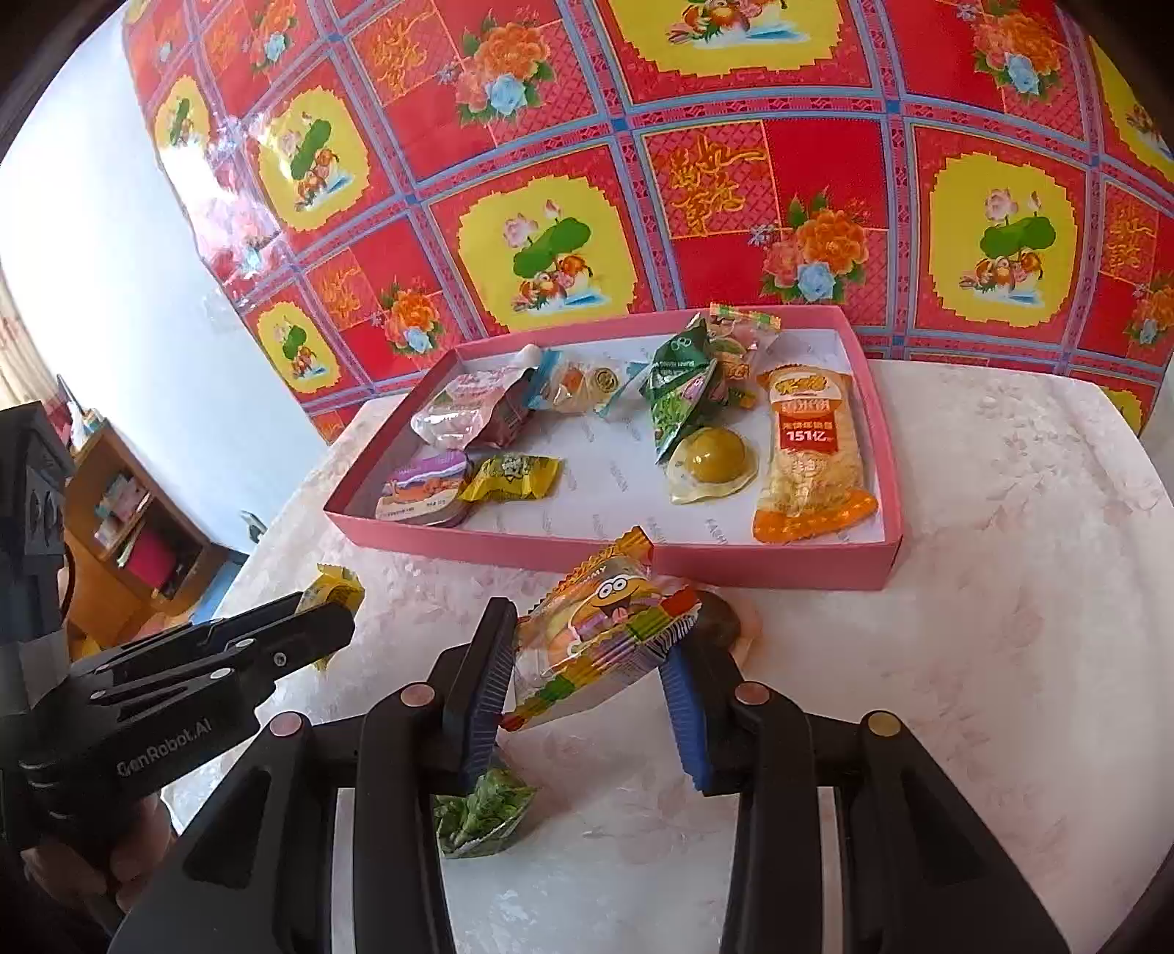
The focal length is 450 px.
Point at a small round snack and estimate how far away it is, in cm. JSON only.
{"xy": [711, 461], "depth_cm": 18.9}
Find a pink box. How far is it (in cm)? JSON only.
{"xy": [805, 564], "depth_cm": 13.8}
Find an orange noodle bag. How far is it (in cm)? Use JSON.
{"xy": [813, 492], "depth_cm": 16.0}
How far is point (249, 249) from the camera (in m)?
0.282
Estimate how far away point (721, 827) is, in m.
0.104
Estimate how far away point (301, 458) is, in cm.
55.6
